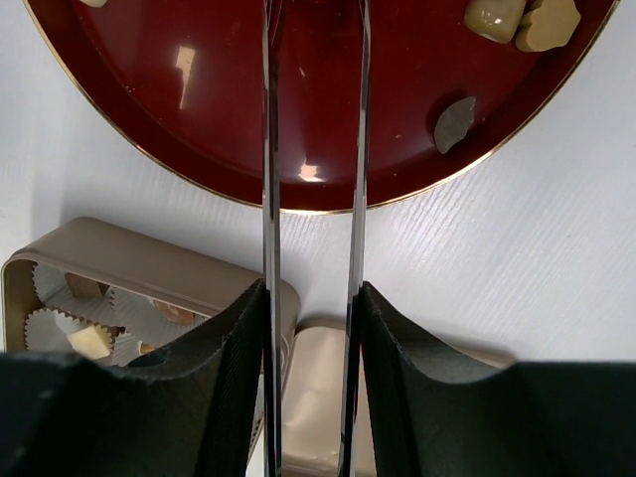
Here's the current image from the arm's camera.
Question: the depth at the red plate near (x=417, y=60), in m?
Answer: 0.212 metres

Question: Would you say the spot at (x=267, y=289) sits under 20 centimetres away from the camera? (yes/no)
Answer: yes

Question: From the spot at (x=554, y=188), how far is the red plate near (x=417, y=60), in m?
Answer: 0.117 metres

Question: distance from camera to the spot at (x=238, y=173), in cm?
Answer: 24.6 centimetres

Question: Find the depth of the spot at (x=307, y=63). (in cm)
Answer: 21.8 centimetres

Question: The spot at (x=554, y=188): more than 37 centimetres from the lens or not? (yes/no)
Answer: no

